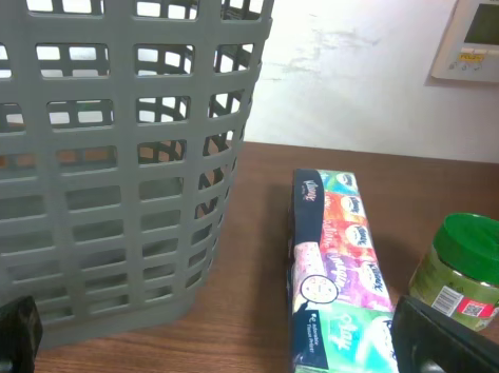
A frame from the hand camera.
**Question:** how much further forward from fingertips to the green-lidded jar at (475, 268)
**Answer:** 143 millimetres

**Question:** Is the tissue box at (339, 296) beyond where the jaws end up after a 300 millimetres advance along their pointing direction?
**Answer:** No

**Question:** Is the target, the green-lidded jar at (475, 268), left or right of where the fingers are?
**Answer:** Right

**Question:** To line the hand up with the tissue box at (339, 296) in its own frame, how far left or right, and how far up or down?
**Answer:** Right 87 millimetres, down 101 millimetres

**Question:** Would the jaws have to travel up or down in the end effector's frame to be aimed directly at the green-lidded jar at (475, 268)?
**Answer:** Down

